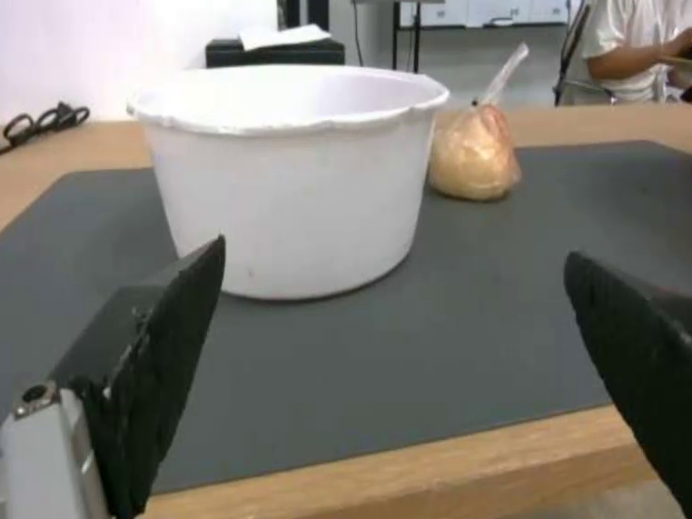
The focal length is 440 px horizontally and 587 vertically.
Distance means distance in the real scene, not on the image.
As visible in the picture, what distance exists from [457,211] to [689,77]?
5.497ft

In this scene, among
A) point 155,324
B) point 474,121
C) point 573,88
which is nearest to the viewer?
point 155,324

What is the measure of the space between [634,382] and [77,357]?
0.384 feet

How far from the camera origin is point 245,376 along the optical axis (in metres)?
0.24

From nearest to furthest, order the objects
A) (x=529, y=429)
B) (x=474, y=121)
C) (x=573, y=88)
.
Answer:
(x=529, y=429) → (x=474, y=121) → (x=573, y=88)

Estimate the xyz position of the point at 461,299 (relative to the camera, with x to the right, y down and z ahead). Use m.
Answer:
(0.081, 0.021, 0.306)

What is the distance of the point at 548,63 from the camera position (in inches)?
125.05

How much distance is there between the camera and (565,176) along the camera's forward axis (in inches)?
20.27

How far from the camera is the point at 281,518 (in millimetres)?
178

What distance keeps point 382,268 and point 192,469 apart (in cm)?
16.9

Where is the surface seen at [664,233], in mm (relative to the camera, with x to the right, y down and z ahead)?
(293, -18, 394)

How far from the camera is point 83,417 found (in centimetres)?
7.6

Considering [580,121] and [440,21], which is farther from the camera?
[440,21]

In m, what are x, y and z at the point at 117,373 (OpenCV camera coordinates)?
(-0.041, 0.015, 0.080)

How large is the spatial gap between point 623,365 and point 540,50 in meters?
3.51

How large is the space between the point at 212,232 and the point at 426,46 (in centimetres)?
297.6

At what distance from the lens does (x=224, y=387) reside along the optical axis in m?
0.24

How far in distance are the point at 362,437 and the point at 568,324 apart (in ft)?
0.53

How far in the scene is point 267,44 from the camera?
64.2 cm

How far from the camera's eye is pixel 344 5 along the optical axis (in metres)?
2.81

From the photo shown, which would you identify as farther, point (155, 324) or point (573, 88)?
point (573, 88)

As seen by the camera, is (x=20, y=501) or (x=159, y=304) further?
(x=159, y=304)

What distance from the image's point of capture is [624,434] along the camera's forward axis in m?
0.21
